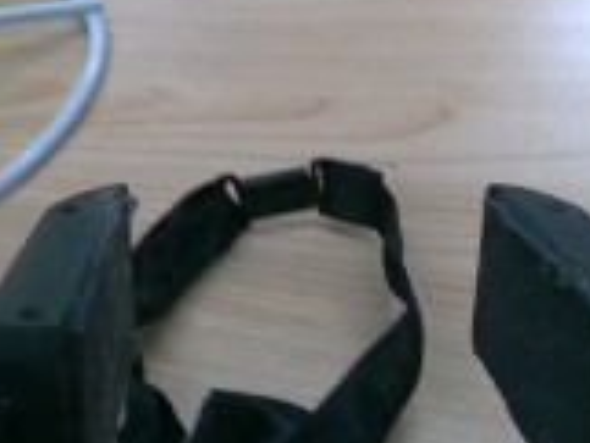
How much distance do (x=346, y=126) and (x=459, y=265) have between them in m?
0.05

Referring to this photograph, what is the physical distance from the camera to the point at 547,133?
0.661 ft

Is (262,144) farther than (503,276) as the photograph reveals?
Yes

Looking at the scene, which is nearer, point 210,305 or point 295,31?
point 210,305

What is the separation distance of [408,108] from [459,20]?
0.127 feet

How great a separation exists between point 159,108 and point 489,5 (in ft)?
0.33

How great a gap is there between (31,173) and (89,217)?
13.2cm

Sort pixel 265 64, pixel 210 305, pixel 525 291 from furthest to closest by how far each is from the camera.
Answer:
pixel 265 64 → pixel 210 305 → pixel 525 291

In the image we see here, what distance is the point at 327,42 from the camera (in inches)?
9.25

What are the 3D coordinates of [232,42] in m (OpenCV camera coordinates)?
(-0.019, -0.055, 0.241)

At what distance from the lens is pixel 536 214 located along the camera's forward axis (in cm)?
9.5

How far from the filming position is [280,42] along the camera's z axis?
0.781ft

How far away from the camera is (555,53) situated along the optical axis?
0.718 feet

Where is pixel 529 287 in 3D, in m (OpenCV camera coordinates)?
(0.026, 0.007, 0.091)

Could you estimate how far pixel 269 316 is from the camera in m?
0.18

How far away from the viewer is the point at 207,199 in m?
0.18

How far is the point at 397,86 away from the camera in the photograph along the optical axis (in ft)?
0.72

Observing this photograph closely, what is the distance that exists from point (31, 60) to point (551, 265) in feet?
0.68

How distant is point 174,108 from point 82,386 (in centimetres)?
16.1

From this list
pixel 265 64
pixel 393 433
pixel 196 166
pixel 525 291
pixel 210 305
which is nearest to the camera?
pixel 525 291

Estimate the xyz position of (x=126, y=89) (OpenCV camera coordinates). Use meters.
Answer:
(-0.051, -0.039, 0.235)

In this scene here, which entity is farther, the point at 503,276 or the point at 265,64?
the point at 265,64

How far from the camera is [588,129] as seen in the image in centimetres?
20.1
